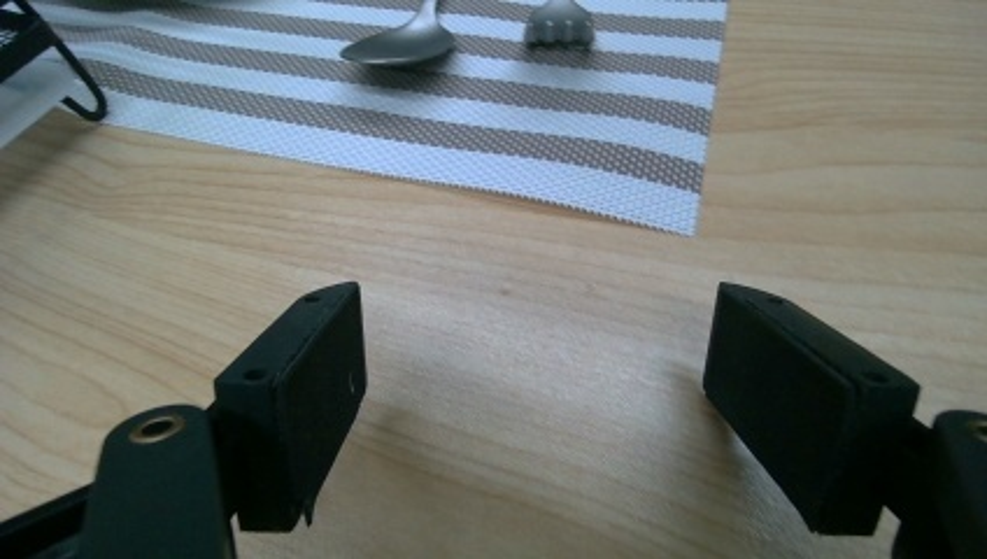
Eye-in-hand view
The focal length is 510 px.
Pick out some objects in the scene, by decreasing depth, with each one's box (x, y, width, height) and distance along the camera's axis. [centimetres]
metal spoon: [340, 0, 114, 65], 17.4 cm
striped placemat: [35, 0, 691, 235], 15.0 cm

